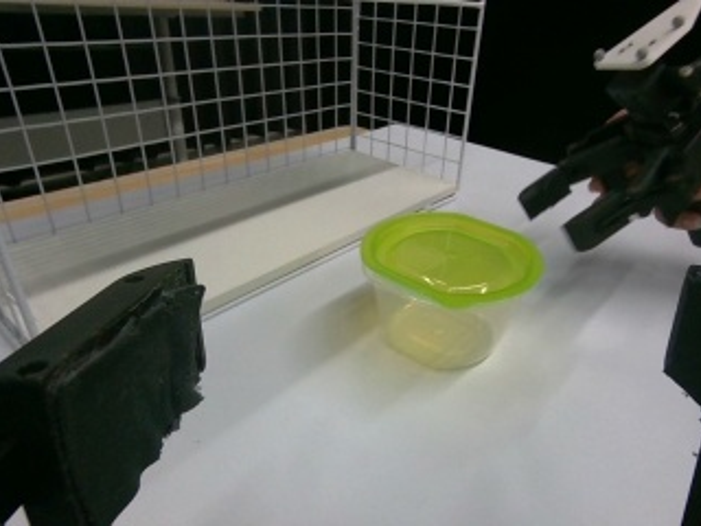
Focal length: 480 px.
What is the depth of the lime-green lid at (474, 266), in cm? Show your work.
Actual span: about 10.1 cm
Edges: (368, 231), (532, 286)
Apparent span = sqrt((532 - 368)^2 + (286 - 231)^2) = 173 px
Distance = focal length * actual span / apparent span = 480 * 10.1 / 173 = 28.0 cm
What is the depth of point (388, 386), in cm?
26.4
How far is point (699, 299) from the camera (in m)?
0.083
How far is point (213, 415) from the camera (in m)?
0.237
